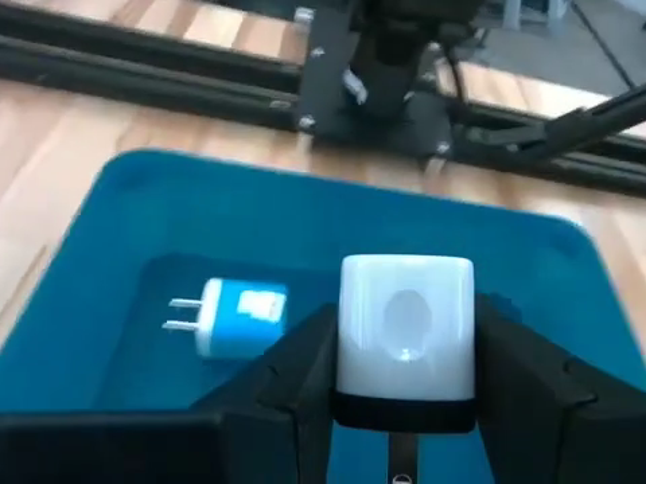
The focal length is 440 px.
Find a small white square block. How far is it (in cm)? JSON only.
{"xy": [407, 293], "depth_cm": 9.3}
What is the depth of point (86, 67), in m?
0.347
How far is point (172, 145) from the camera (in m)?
0.329
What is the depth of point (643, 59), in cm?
323.1
